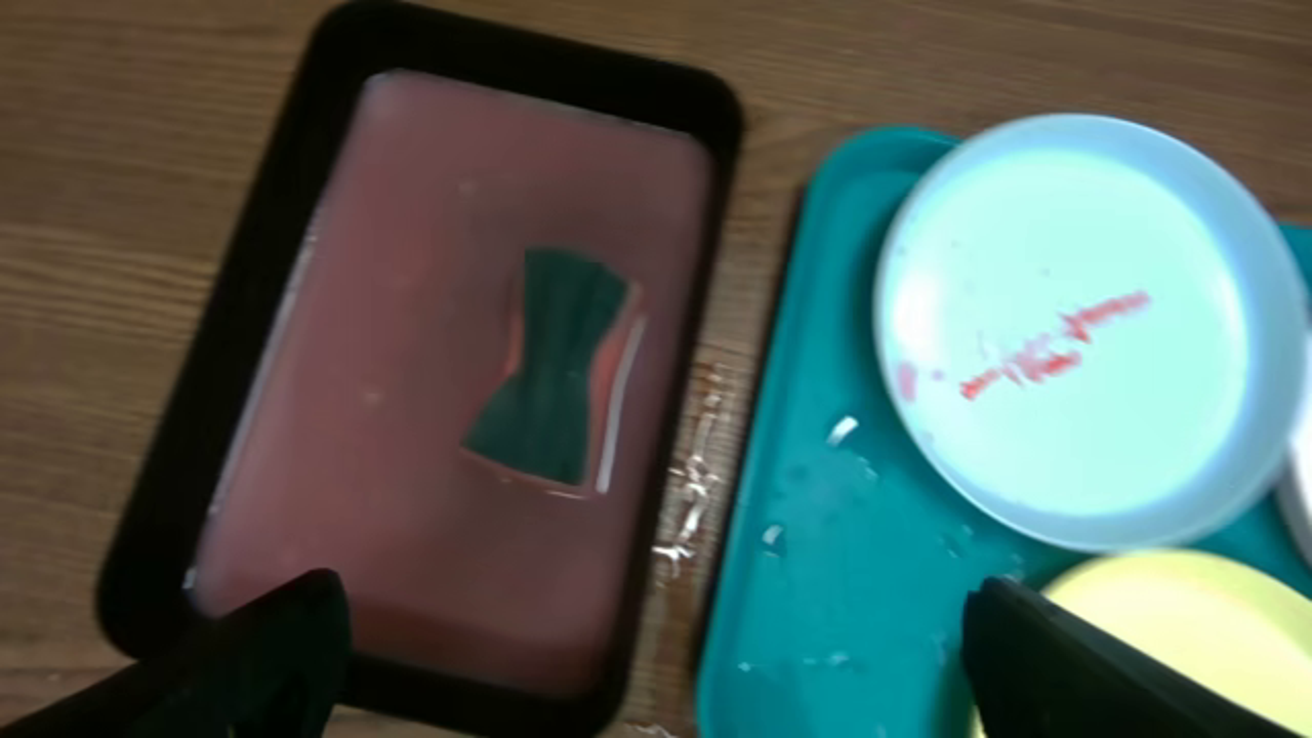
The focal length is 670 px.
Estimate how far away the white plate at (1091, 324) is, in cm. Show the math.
Physical size ≈ 18.6 cm
Edge pixels: (1089, 115), (1089, 550)
Size in pixels = 550 − 115 = 435 px
Depth = focal length × physical size / size in pixels = 670 × 18.6 / 435 = 28.6 cm
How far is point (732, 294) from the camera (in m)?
0.304
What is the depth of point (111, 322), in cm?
28.7
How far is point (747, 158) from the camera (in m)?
0.320
